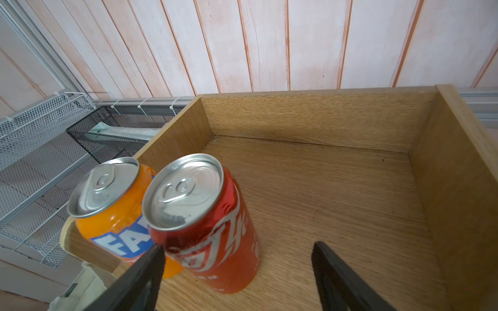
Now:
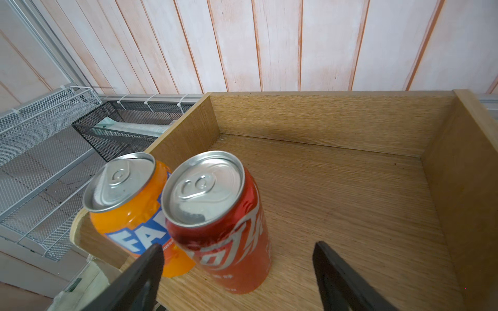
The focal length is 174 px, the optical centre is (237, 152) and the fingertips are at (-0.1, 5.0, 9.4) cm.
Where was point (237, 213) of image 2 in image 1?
[216, 215]
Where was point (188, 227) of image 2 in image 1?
[166, 230]
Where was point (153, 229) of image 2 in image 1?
[138, 232]
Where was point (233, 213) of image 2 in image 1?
[211, 215]
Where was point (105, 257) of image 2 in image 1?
[96, 262]
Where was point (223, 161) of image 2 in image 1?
[205, 164]
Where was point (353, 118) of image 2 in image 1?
[341, 116]
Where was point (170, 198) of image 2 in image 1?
[151, 202]
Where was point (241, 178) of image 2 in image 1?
[220, 180]
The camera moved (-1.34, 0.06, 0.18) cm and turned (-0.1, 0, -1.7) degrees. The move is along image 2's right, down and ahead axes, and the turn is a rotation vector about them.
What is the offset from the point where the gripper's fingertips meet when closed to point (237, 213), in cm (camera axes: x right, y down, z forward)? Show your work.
Same point in image 1: (216, 215)
Lens distortion: small
Without the rotation = (216, 215) rotated by (0.1, 0, 1.7) degrees = (214, 214)
Shift in x = 214 - 237 = -23 px
Pixels from centre = 214 - 237 = -23 px
Depth = (focal length * move right - pixels from centre * move ahead) / shift = (174 * (-1.34) - (-23) * 0.18) / (-23) = (-233.16 - (-4.14)) / (-23) = -229.02 / (-23) = 10.0 cm
Right of the camera ≈ 0.0 cm
Down from the camera ≈ 3.3 cm
From the fingertips = (right, down, depth) - fingertips = (0.0, 3.3, 10.0) - (-0.1, 5.0, 9.4) = (0.1, -1.7, 0.6) cm
Is that point where the fingertips would close? maybe
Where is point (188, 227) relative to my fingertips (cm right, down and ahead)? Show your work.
Same point in image 1: (166, 230)
Lens distortion: small
Without the rotation = (166, 230) rotated by (0.1, 0, 1.7) degrees = (164, 227)
Shift in x = 164 - 188 = -24 px
Pixels from centre = 164 - 237 = -73 px
Depth = (focal length * move right - pixels from centre * move ahead) / shift = (174 * (-1.34) - (-73) * 0.18) / (-24) = (-233.16 - (-13.14)) / (-24) = -220.02 / (-24) = 9.2 cm
Right of the camera ≈ -2.5 cm
Down from the camera ≈ 3.7 cm
From the fingertips = (right, down, depth) - fingertips = (-2.5, 3.7, 9.2) - (-0.1, 5.0, 9.4) = (-2.4, -1.3, -0.2) cm
Is that point where the fingertips would close? maybe
